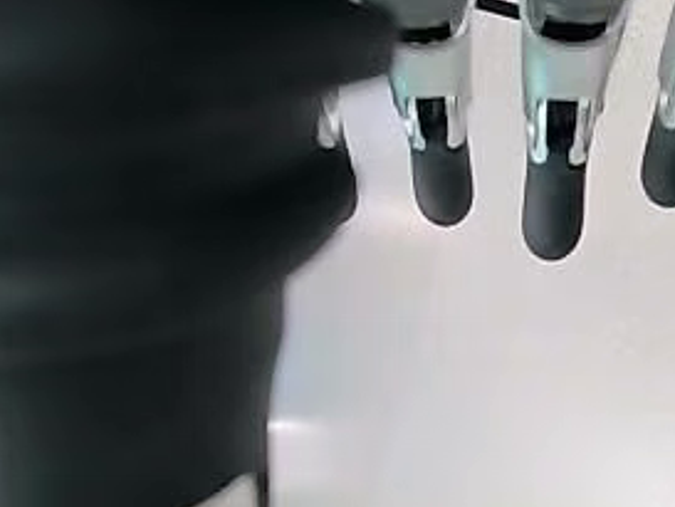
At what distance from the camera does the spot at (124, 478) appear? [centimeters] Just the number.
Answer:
14.8
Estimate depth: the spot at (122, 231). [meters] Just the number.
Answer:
0.127
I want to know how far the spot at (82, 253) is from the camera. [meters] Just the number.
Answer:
0.127
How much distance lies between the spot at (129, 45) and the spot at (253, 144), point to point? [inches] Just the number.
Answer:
0.9
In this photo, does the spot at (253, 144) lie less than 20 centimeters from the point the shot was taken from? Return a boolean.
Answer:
true
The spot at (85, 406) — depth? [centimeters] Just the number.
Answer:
14.0
